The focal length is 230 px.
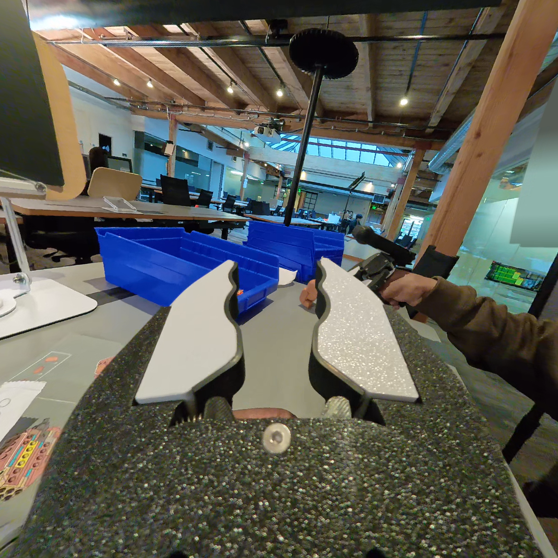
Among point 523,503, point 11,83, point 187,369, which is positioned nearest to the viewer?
point 187,369

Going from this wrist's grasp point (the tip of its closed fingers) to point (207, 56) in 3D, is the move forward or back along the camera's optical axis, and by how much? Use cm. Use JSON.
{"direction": "forward", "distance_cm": 430.6}

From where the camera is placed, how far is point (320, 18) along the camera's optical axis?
9.752 feet

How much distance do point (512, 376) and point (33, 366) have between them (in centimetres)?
69.0

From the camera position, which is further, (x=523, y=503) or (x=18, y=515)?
(x=523, y=503)

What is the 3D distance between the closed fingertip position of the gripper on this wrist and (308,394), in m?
0.21

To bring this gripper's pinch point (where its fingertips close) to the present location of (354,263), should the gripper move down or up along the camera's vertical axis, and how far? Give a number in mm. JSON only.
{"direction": "up", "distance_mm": 77}

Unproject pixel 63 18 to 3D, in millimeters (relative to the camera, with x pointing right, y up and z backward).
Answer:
(-2537, 3071, -2756)

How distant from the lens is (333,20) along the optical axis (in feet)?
9.88

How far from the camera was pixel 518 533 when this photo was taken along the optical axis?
1.61 inches

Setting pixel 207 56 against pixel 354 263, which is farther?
pixel 207 56

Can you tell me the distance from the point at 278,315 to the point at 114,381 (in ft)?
1.36

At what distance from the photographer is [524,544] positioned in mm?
40

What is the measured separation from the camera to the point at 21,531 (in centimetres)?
11.8

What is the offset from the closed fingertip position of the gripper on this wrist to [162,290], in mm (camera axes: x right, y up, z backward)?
(-198, -28, -255)

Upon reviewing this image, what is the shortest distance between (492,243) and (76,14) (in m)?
6.26

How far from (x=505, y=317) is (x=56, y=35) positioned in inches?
286.56

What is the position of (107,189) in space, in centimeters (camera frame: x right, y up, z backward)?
(-122.2, 64.0, -167.2)

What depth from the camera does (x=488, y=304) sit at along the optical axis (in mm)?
419

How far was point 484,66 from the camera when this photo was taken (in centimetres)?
327.8

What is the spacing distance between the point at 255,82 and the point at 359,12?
426.2cm

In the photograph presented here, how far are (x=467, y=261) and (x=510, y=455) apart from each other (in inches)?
179.38

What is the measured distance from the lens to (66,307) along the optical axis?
345mm

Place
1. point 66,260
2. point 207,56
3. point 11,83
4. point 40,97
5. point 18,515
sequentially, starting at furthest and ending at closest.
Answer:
point 207,56
point 66,260
point 40,97
point 11,83
point 18,515

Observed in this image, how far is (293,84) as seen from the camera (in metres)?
4.71

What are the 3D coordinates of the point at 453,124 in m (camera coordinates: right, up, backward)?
(3.631, 3.219, -4.879)

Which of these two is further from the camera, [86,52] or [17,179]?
[86,52]
